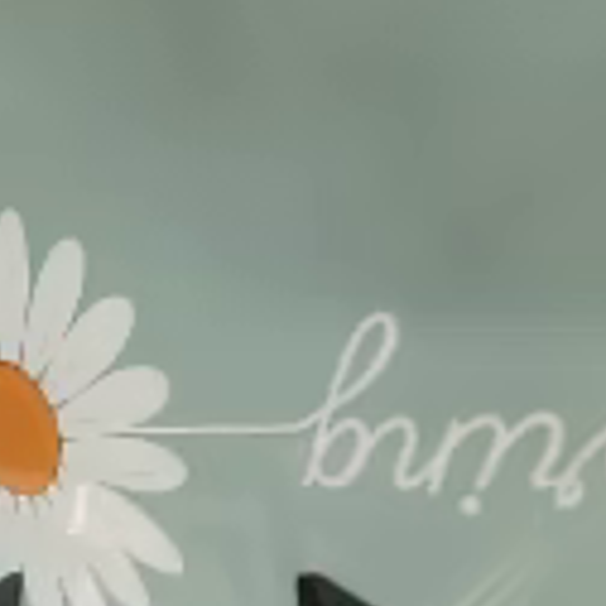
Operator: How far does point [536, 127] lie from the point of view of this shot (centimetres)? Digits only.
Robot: 20.7
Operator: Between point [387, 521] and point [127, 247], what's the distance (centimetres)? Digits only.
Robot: 8.9
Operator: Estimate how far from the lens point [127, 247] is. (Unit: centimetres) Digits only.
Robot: 26.6
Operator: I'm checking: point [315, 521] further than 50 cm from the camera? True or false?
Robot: False.
